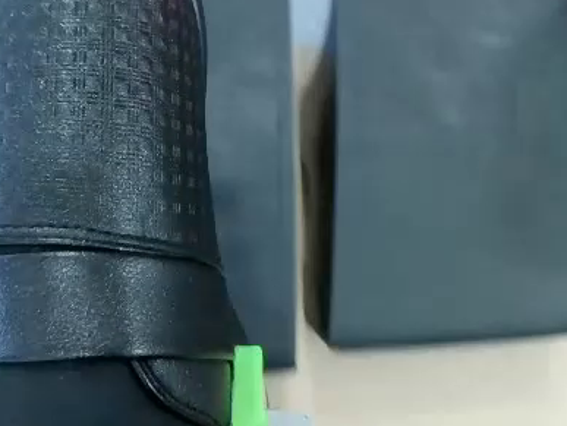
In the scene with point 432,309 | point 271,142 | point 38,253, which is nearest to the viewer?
point 38,253

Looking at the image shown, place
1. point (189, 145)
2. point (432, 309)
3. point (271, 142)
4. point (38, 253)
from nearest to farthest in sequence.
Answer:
1. point (38, 253)
2. point (189, 145)
3. point (271, 142)
4. point (432, 309)

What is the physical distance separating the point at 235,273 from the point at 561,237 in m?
0.236

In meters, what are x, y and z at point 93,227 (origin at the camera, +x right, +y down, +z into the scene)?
(-0.035, 0.003, 0.094)

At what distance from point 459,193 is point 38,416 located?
0.305m

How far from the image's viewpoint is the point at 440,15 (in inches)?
12.76

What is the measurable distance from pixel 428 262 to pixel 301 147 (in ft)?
0.417

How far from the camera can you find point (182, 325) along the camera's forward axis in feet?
0.331

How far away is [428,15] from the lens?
12.72 inches

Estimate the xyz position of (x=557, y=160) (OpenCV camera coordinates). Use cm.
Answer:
(19.6, -3.9, 34.7)

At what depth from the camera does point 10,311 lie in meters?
0.085

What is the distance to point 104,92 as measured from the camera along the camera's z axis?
0.099 metres

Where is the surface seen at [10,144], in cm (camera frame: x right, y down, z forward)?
(-5.1, -1.4, 9.1)

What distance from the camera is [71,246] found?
3.60 inches

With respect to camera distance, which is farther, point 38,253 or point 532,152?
point 532,152

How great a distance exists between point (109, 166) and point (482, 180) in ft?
0.964

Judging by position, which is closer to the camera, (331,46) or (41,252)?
(41,252)

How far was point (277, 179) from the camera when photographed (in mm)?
313

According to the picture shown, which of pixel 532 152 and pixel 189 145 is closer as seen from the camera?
pixel 189 145

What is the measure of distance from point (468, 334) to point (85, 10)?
0.324 meters

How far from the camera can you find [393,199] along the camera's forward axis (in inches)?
13.03

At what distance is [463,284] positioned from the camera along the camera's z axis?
34.3cm

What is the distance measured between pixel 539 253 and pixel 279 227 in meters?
0.190
